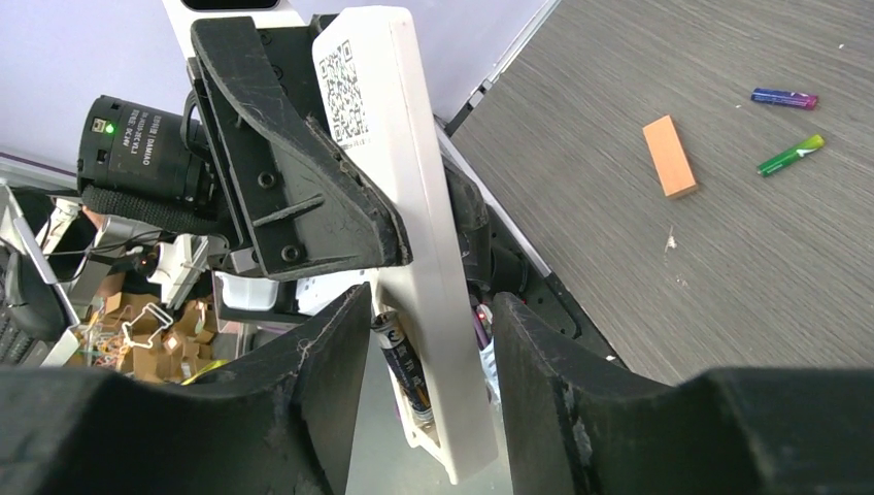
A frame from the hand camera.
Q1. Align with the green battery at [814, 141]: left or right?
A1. I'd say right.

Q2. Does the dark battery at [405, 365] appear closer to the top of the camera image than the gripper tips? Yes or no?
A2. No.

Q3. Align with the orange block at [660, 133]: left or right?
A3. I'd say right.

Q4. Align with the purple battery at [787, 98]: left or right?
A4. I'd say right.

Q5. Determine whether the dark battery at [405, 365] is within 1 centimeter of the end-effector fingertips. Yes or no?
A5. no

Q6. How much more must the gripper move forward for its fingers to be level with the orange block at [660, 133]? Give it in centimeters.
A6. Around 25.8 centimeters forward.

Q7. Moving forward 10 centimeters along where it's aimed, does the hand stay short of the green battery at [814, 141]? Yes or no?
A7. yes

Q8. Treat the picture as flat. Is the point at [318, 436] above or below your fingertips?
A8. The point at [318, 436] appears below the fingertips in the picture.

